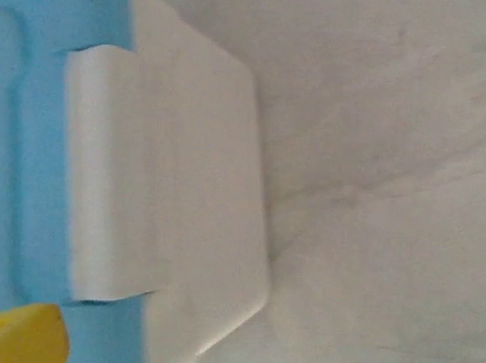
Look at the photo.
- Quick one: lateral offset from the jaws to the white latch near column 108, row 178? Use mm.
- My estimate is 65 millimetres left.
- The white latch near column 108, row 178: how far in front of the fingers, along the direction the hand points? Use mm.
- The white latch near column 108, row 178: 75 millimetres.
